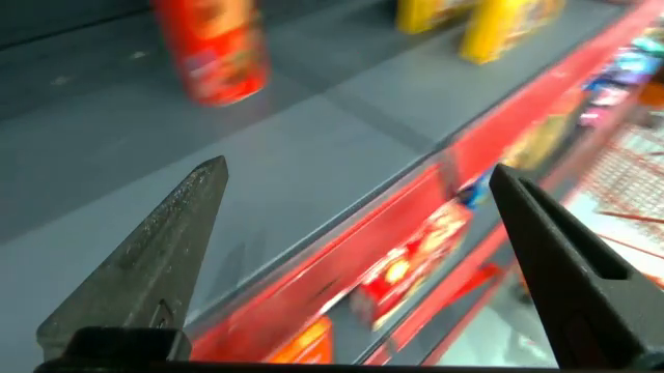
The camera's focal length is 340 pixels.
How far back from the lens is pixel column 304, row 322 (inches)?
8.6 inches.
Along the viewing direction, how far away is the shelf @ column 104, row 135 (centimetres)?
29.7 centimetres.
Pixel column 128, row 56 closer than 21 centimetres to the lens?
No.
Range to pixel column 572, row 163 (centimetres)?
89.4 centimetres.
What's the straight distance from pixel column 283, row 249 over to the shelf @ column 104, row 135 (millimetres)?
202 millimetres.
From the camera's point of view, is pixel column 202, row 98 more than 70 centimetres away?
No.
